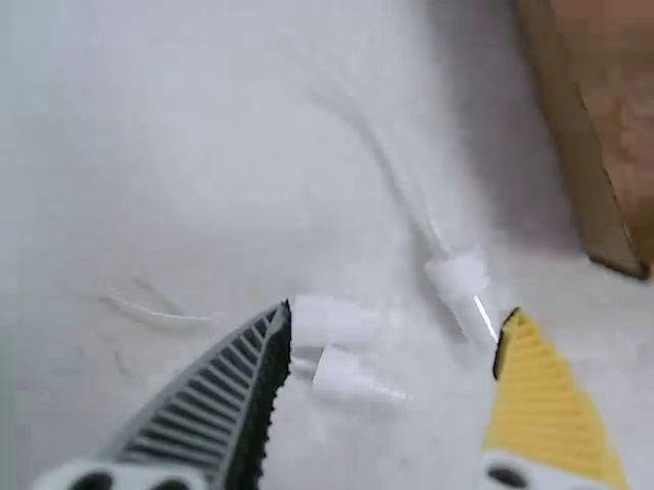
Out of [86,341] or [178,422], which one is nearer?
[178,422]

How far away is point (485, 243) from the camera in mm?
203

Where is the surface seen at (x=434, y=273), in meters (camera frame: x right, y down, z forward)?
(0.047, 0.011, 0.202)

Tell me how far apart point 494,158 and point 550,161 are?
0.073 feet

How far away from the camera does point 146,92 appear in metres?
0.244

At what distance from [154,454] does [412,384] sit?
152mm

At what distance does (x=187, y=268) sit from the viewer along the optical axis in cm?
24.3

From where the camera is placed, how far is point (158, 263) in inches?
9.76

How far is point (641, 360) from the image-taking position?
192 millimetres

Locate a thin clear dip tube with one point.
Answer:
(460, 285)

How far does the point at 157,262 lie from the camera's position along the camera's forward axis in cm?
24.8

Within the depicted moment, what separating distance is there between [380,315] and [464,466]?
0.253 ft

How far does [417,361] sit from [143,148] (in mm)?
178

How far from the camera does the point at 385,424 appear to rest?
0.218 meters

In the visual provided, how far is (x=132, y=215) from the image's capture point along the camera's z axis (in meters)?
0.250

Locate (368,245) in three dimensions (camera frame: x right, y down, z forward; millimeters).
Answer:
(20, -1, 216)

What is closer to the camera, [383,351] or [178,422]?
[178,422]
